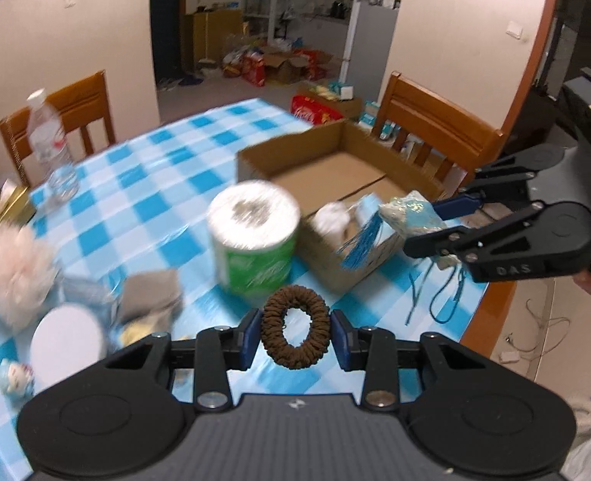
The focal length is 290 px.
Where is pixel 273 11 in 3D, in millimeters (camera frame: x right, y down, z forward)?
(-297, -3014, 2879)

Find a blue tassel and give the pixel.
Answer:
(359, 243)

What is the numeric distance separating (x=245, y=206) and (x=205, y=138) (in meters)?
0.36

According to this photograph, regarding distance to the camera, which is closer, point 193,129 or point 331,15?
point 193,129

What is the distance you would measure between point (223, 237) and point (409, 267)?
0.28 m

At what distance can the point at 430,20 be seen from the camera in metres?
1.20

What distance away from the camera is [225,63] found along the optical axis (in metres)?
3.15

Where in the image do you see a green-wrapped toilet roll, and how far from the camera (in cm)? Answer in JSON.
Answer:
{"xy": [254, 235], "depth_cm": 28.0}

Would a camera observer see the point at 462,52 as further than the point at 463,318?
Yes

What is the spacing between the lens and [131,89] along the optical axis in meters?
1.60

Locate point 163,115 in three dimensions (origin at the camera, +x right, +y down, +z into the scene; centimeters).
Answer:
(-121.0, -115.4, 226.1)

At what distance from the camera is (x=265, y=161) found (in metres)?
0.46

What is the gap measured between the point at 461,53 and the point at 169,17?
3.46 m

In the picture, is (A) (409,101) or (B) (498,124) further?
(B) (498,124)

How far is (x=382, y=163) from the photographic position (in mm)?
509

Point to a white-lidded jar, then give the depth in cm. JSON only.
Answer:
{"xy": [68, 341], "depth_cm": 20.3}

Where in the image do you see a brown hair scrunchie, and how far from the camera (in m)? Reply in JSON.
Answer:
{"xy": [294, 327], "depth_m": 0.324}

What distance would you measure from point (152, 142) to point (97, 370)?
0.62 m

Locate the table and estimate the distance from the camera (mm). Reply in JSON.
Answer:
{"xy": [153, 193], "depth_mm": 451}

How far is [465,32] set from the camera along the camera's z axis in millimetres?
1092

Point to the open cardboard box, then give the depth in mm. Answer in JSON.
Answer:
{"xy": [338, 174], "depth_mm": 511}

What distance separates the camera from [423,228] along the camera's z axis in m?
0.20

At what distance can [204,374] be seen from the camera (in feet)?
0.23
